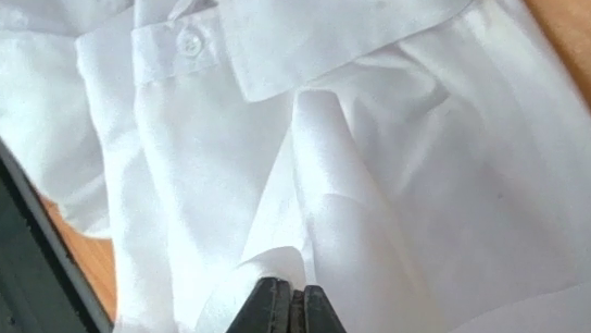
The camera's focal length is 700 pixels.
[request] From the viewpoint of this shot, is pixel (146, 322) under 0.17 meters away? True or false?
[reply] False
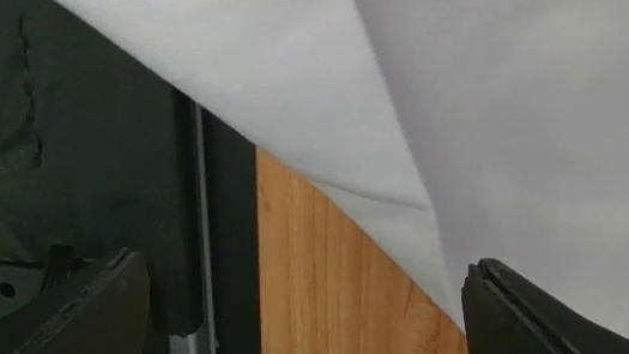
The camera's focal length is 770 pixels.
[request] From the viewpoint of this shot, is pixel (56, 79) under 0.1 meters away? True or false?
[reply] False
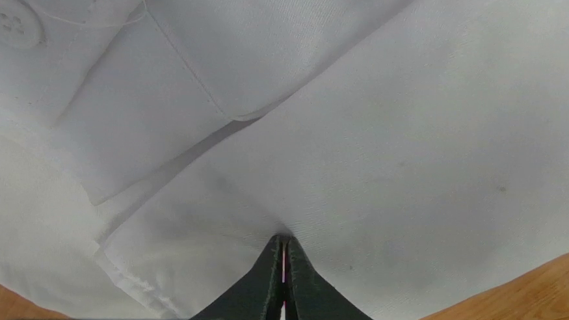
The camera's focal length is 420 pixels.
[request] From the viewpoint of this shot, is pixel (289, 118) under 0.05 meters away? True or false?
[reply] False
